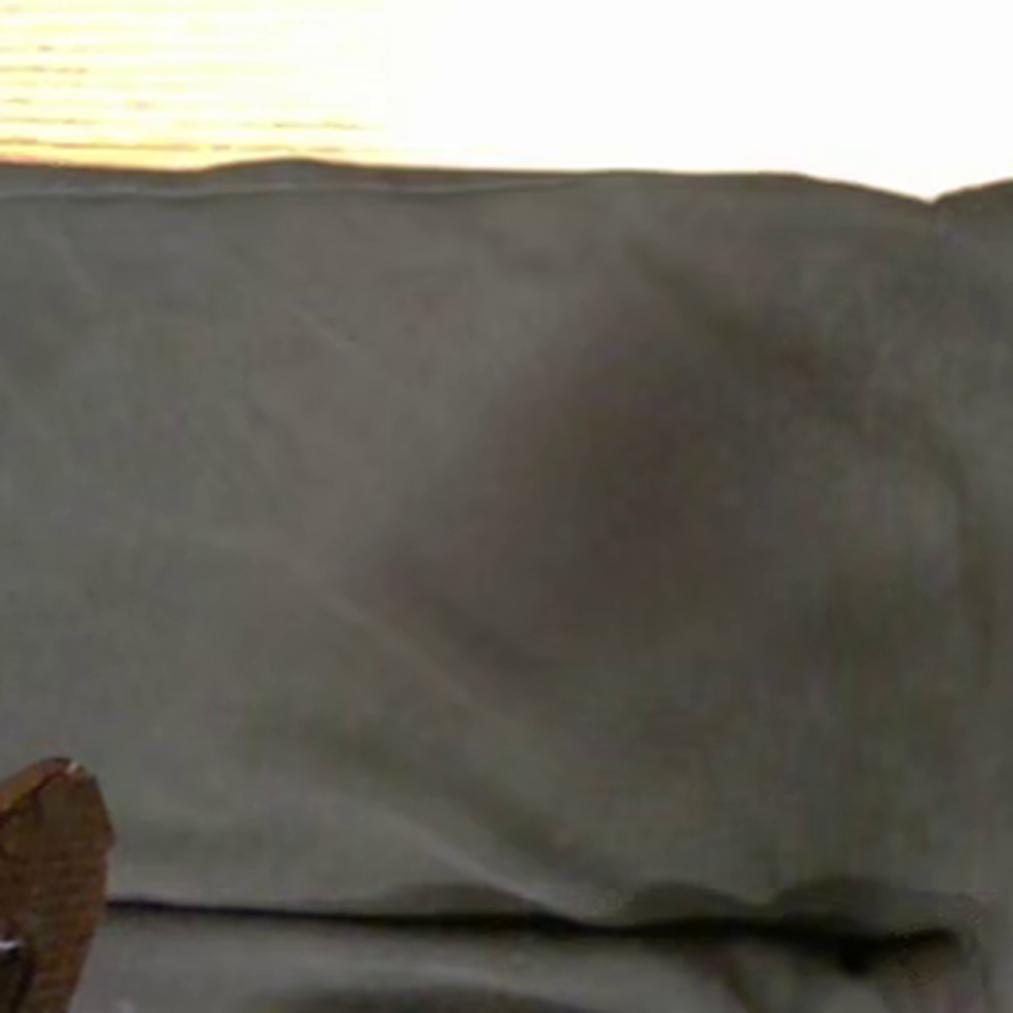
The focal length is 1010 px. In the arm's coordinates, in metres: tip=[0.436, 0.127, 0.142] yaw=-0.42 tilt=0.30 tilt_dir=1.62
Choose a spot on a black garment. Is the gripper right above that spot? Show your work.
Black garment: at (476, 514)
Spot straight below the gripper: (664, 497)
Gap right in the image ≈ -0.046 m
Gap up in the image ≈ -0.006 m
Image right, in the arm's axes = (cos(yaw), sin(yaw)) = (cos(-0.42), sin(-0.42)) = (0.913, -0.408)
Image up, in the arm's axes = (-sin(yaw), cos(yaw)) = (0.408, 0.913)
Move = gap right * image right + gap up * image up = -0.046 * (0.913, -0.408) + (-0.006) * (0.408, 0.913) = (-0.044, 0.013) m
New position = tip + move = (0.436, 0.127) + (-0.044, 0.013) = (0.392, 0.140) m
Length of the move = sqrt((-0.044)^2 + 0.013^2) = 0.046 m
Lined up (within 0.02 m)? 0.046 >= 0.02, so no
